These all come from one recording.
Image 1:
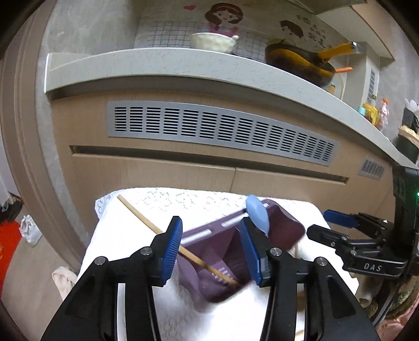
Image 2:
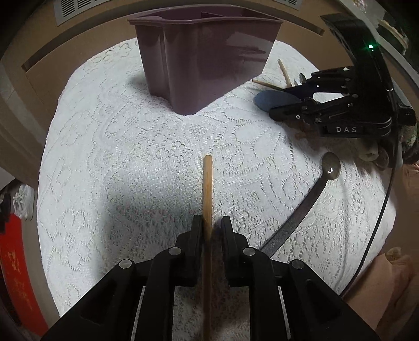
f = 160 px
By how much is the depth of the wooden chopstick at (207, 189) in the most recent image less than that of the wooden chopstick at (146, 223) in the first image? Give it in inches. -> 6.6 inches
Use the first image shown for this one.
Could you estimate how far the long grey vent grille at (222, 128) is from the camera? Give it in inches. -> approx. 12.5 inches
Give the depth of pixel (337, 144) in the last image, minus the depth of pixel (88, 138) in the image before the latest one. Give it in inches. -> -4.7 inches
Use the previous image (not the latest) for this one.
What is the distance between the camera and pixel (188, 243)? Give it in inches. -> approx. 6.9 inches
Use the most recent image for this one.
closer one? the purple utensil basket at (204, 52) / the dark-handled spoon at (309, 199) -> the purple utensil basket
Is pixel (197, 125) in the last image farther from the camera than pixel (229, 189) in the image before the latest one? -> no
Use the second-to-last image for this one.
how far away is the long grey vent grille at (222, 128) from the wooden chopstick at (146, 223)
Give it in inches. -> approx. 9.8 inches
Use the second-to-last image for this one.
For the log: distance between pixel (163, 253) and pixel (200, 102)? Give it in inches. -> approx. 11.0 inches
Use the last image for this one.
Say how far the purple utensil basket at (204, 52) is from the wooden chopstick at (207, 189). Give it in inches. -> approx. 4.5 inches
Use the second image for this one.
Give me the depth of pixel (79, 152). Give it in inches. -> approx. 5.3 inches
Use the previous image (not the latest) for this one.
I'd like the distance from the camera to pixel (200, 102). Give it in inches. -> approx. 11.3 inches
